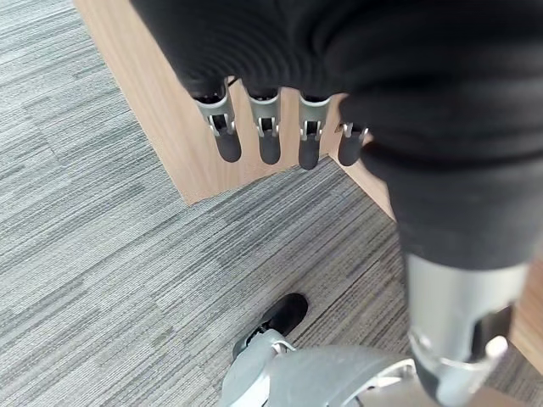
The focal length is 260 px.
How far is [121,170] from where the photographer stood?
2.006 ft

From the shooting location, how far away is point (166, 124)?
0.325m

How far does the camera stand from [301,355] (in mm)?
229

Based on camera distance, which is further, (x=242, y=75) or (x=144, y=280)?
(x=144, y=280)

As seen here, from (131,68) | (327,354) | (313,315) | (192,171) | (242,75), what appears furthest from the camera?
(313,315)

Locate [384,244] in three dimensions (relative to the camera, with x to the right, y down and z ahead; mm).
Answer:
(253, 60, 628)

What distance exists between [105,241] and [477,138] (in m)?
0.645

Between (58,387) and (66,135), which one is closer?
(58,387)

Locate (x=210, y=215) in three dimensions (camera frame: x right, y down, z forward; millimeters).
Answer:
(-151, -8, 602)

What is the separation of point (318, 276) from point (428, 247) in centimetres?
52.9

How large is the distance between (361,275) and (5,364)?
2.294 feet

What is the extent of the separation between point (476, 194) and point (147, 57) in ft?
0.944

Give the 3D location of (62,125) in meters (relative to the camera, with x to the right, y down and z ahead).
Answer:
(-0.507, -0.223, 0.628)

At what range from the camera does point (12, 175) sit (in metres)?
0.577

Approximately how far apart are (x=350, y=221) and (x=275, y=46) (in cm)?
60.4

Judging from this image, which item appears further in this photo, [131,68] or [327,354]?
[131,68]

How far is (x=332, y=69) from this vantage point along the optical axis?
0.063 metres

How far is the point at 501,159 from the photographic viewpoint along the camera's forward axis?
5.0 centimetres

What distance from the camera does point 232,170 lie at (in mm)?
519

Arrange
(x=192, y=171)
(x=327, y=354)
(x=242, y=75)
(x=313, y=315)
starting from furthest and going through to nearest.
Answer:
(x=313, y=315) → (x=192, y=171) → (x=327, y=354) → (x=242, y=75)

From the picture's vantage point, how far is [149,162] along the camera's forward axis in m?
0.628

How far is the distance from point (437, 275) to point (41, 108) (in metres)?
0.875

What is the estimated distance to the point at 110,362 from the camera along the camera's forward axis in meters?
0.490
